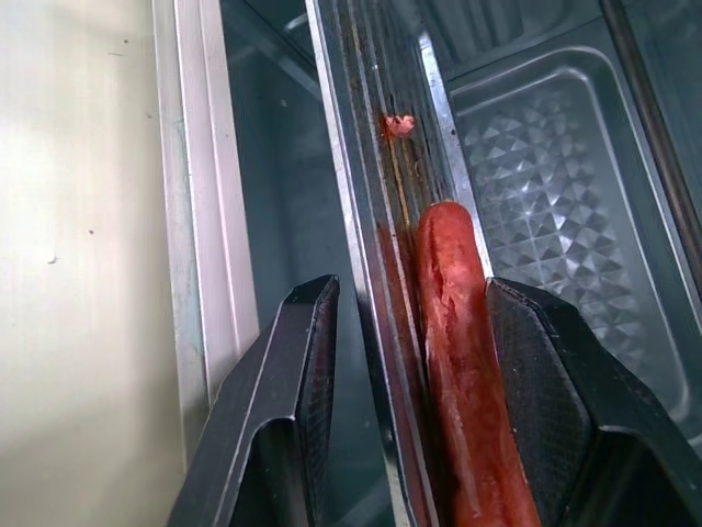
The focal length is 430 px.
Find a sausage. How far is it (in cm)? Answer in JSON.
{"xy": [490, 489], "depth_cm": 8.4}
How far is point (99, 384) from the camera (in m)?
0.108
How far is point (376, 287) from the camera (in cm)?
9.2
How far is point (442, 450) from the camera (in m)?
0.094
